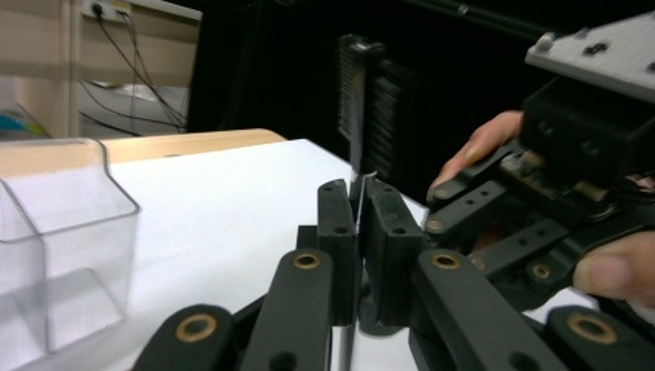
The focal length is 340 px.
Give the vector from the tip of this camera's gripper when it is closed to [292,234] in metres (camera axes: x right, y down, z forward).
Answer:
(-0.046, 0.044, 0.246)

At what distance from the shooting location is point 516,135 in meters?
0.189

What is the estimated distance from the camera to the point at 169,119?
203.8 centimetres

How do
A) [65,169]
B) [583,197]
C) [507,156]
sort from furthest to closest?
1. [65,169]
2. [507,156]
3. [583,197]

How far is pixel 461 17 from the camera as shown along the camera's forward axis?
90.8 centimetres

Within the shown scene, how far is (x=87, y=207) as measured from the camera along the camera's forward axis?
0.211 m

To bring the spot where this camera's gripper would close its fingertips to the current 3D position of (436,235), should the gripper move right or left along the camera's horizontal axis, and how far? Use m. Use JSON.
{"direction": "right", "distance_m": 0.037}

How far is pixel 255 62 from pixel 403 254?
4.524 feet

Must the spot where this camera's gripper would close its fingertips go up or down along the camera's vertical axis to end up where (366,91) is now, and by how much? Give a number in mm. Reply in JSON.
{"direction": "up", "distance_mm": 30}

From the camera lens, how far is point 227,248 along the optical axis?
0.309 m

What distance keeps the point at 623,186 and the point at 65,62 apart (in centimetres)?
172.5

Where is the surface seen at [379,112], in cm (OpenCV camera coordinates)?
(1.3, -1.8, 8.2)

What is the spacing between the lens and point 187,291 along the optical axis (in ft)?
0.825

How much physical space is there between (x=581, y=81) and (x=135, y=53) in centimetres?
173.9

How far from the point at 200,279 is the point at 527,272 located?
229 mm

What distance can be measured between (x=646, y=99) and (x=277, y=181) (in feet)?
1.241

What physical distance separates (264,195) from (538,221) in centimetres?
31.0

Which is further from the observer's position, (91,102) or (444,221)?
(91,102)

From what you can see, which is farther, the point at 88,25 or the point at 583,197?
the point at 88,25

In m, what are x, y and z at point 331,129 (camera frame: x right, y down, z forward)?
(0.015, -0.205, 1.210)

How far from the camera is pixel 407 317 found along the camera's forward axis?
8.4 centimetres

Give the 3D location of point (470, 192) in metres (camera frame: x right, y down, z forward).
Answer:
(0.069, 0.003, 0.161)

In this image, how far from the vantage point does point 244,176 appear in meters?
0.432

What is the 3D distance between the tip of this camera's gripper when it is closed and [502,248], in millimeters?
68

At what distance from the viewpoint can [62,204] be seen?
204mm

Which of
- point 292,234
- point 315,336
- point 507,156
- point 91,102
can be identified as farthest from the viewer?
point 91,102

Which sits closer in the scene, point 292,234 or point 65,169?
point 65,169
